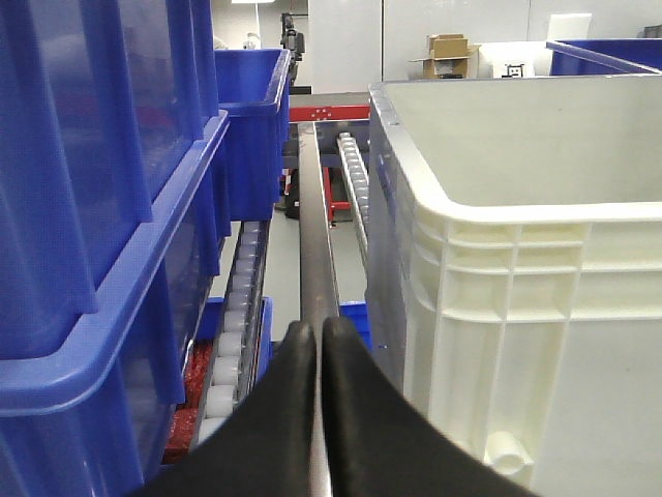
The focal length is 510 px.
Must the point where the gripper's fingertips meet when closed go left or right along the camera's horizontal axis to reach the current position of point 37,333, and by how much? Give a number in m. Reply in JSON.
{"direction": "left", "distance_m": 0.113}

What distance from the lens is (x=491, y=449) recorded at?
0.853ft

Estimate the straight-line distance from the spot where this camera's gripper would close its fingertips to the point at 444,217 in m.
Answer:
0.109

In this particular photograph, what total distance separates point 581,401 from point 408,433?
22.3 centimetres

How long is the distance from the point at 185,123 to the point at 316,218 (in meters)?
0.273

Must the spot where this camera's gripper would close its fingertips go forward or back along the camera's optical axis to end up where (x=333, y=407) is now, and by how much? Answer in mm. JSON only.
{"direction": "back", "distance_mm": 29}

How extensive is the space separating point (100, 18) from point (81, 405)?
191 millimetres

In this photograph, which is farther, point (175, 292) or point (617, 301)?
point (175, 292)

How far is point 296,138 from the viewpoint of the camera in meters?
1.055

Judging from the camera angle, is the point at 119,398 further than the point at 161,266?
No

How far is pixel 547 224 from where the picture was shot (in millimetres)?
206

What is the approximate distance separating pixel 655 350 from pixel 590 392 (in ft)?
0.118

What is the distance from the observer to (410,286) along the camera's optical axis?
0.782 feet

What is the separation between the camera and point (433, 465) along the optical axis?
65mm

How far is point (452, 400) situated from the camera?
25.3cm

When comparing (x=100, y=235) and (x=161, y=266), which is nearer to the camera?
(x=100, y=235)

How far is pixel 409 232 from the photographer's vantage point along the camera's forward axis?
24.5 cm

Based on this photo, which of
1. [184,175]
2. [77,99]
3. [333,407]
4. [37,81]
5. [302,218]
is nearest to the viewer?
[333,407]

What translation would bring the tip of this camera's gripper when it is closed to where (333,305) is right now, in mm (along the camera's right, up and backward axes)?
(15, -44, -349)

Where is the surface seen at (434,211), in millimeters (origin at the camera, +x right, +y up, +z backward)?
(49, 5, -214)

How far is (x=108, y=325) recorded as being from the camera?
227 mm

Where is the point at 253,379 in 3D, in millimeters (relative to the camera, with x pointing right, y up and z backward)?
(-57, -138, -459)

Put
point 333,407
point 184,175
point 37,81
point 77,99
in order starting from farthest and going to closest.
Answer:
point 184,175, point 77,99, point 37,81, point 333,407

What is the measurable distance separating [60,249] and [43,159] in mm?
38

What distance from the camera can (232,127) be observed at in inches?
25.12

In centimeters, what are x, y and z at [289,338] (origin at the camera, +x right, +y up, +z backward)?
(-0.6, -2.3, -10.3)

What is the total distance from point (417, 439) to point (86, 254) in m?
0.213
